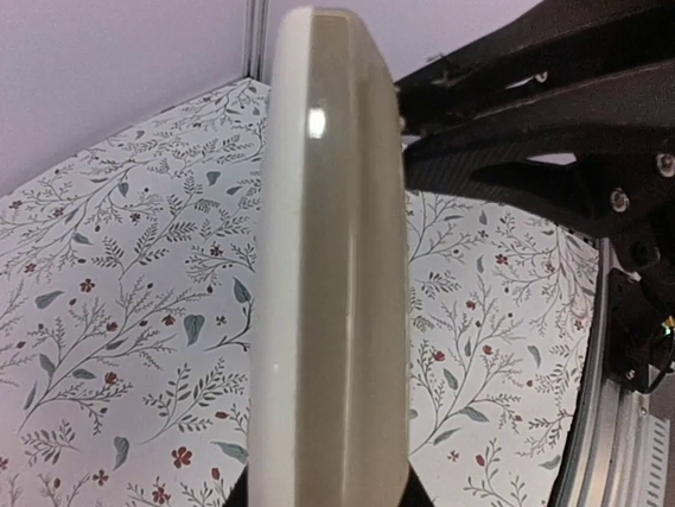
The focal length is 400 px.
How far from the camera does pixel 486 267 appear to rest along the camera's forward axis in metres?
0.47

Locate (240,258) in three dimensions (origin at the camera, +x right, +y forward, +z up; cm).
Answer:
(-10.2, 41.6, -0.5)

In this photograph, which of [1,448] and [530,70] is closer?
[530,70]

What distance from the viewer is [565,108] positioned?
0.214 feet

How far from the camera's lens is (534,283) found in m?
0.46

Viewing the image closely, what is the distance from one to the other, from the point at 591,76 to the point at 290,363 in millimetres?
100

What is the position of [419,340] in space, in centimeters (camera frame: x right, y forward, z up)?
(8.0, 38.4, -8.4)

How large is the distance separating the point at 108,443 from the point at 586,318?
0.52m

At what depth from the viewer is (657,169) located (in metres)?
0.08

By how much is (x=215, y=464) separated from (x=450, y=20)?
0.64 m

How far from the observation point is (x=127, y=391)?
0.967 ft

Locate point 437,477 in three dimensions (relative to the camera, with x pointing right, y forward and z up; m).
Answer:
(0.082, 0.290, -0.183)

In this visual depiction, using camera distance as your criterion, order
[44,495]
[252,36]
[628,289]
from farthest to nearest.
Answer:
[252,36] > [628,289] > [44,495]

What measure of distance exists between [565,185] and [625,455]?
389mm

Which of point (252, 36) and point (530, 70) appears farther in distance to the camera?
point (252, 36)

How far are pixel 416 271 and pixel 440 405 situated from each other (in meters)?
0.16

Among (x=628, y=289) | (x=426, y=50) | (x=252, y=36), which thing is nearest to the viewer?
(x=628, y=289)

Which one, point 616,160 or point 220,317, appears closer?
point 616,160

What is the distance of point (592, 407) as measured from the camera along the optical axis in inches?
13.81

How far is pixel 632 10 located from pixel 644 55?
19mm

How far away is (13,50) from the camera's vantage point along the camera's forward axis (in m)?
0.34

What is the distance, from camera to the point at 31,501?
20.8 cm

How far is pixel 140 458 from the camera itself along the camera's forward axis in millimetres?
260
